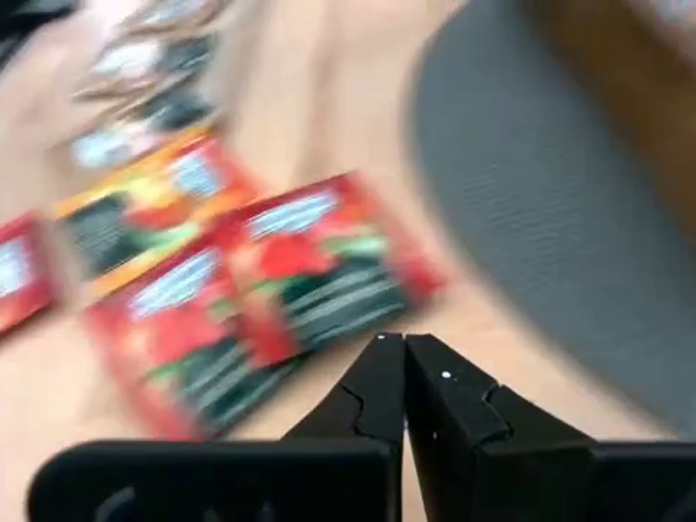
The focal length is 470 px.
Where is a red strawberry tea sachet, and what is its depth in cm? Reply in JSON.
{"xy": [329, 268], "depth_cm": 16.8}
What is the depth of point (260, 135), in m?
0.23
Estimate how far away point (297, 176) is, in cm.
21.0
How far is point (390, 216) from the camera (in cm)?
18.7
